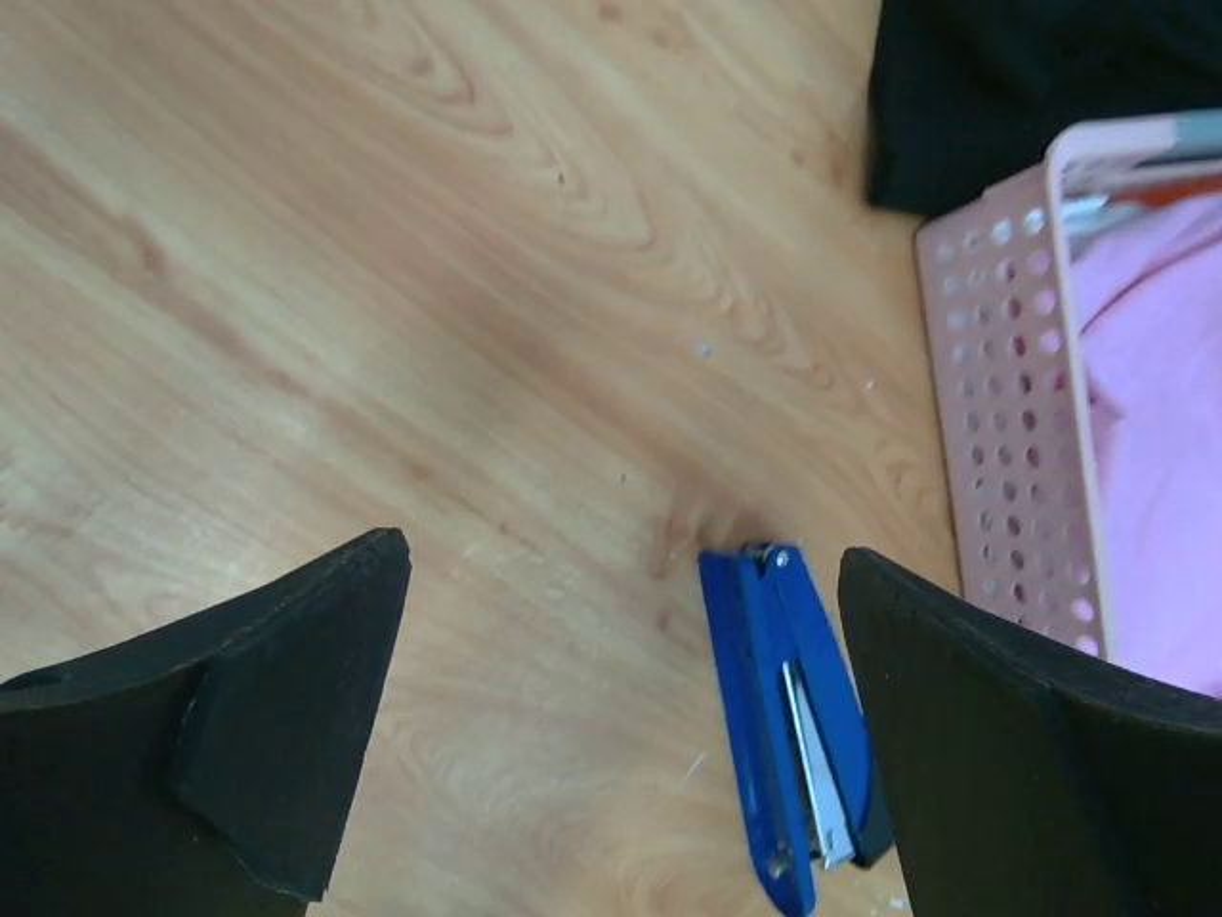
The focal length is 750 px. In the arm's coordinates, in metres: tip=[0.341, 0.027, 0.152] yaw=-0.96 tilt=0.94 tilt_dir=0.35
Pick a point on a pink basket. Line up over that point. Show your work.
Pink basket: pixel (995, 277)
Where the gripper would land: (499, 520)
Error right in the image: about 0.183 m
Error up in the image: about 0.099 m
Image right, in the arm's axes = (cos(yaw), sin(yaw)) = (cos(-0.96), sin(-0.96)) = (0.574, -0.819)
Image up, in the arm's axes = (-sin(yaw), cos(yaw)) = (0.819, 0.574)
Move = error right * image right + error up * image up = 0.183 * (0.574, -0.819) + 0.099 * (0.819, 0.574) = (0.186, -0.093) m
Goal = tip + move = (0.341, 0.027) + (0.186, -0.093) = (0.527, -0.066) m
Distance to move = sqrt(0.186^2 + (-0.093)^2) = 0.208 m
Lined up already (within 0.02 m)? 0.208 >= 0.02, so no
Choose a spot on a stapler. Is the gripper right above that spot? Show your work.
Stapler: pixel (812, 801)
Where the gripper would land: (499, 520)
Error right in the image: about 0.127 m
Error up in the image: about -0.113 m
Image right, in the arm's axes = (cos(yaw), sin(yaw)) = (cos(-0.96), sin(-0.96)) = (0.574, -0.819)
Image up, in the arm's axes = (-sin(yaw), cos(yaw)) = (0.819, 0.574)
Move = error right * image right + error up * image up = 0.127 * (0.574, -0.819) + (-0.113) * (0.819, 0.574) = (-0.020, -0.169) m
Goal = tip + move = (0.341, 0.027) + (-0.020, -0.169) = (0.321, -0.142) m
Distance to move = sqrt((-0.020)^2 + (-0.169)^2) = 0.170 m
Lined up (within 0.02 m)? 0.170 >= 0.02, so no
